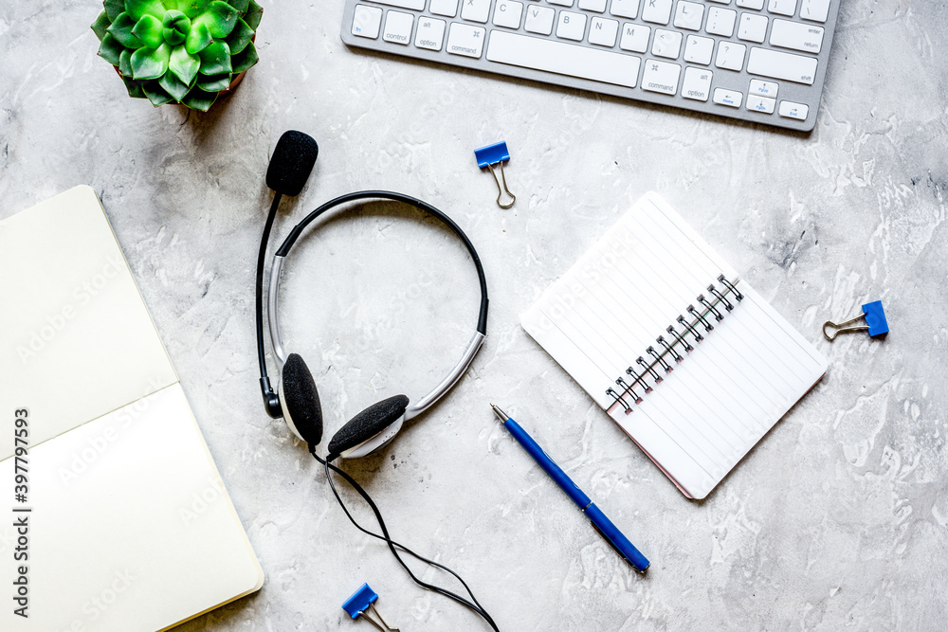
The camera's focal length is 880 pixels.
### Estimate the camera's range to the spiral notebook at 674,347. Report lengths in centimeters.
~52.6 centimeters.

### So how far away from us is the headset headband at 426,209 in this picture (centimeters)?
~52.8 centimeters.

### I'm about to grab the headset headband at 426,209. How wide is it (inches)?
~5.1 inches.

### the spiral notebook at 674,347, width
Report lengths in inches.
~4.4 inches.

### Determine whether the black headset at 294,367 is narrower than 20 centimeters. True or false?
True.

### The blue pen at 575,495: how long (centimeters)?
~13.4 centimeters.

